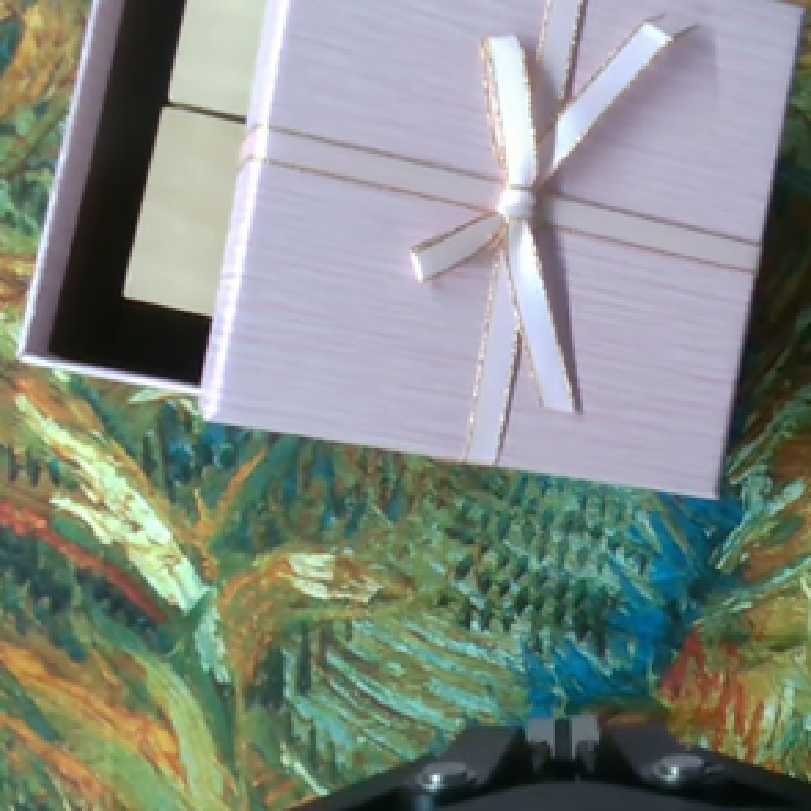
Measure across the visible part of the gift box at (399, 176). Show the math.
True size ≈ 20.4 cm
Edges: (73, 117), (758, 241)
Size in the image = sqrt((758 - 73)^2 + (241 - 117)^2) = 696 px
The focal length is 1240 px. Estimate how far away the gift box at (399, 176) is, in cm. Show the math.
Distance from the camera = focal length * true size / size in the image = 1240 * 20.4 / 696 = 36.3 cm
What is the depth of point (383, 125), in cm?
33.5
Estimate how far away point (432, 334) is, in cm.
34.3
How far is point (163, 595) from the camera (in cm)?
42.3
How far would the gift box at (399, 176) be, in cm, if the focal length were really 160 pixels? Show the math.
Distance from the camera = focal length * true size / size in the image = 160 * 20.4 / 696 = 4.7 cm
